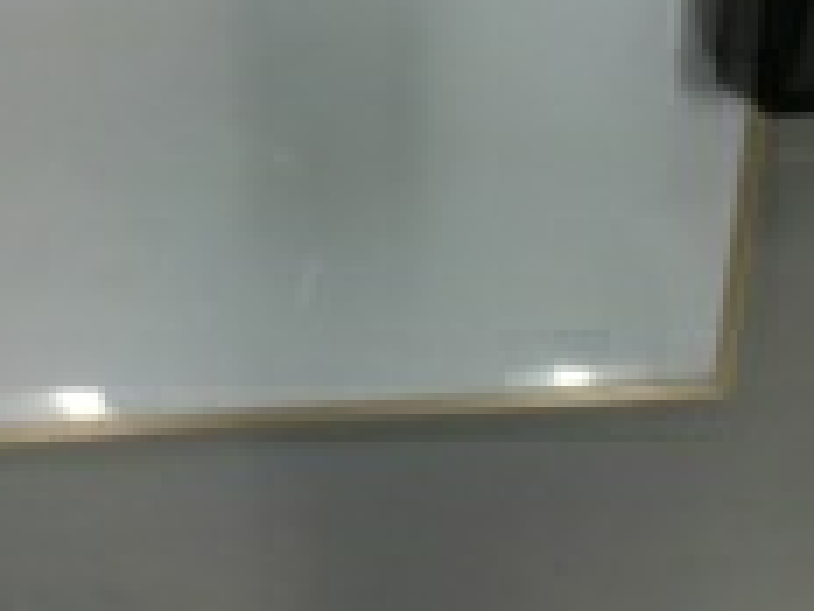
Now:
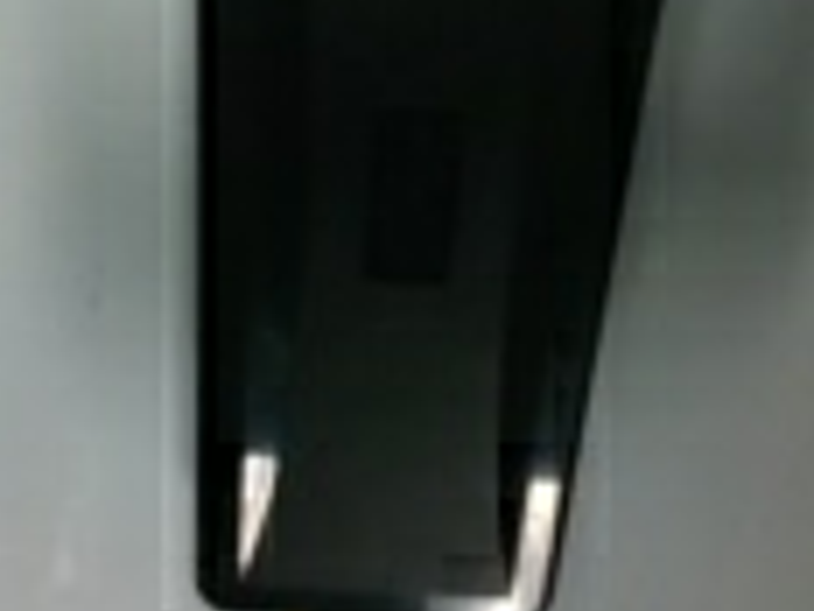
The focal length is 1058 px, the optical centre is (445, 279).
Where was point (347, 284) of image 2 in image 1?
out of view
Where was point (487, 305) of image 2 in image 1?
out of view
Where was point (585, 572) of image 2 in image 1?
out of view
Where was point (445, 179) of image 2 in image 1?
out of view
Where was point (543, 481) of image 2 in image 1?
out of view
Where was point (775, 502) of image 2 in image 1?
out of view
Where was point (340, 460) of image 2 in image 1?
out of view
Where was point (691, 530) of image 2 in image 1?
out of view
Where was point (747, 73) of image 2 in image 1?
out of view
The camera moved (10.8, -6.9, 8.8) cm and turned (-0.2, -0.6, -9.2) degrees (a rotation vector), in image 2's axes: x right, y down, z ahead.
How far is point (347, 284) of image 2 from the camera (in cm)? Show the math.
In image 1: out of view, so can't triangulate
Depth by eye ≈ 12.5 cm
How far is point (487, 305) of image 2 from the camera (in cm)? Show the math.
In image 1: out of view, so can't triangulate
Depth by eye ≈ 12.7 cm
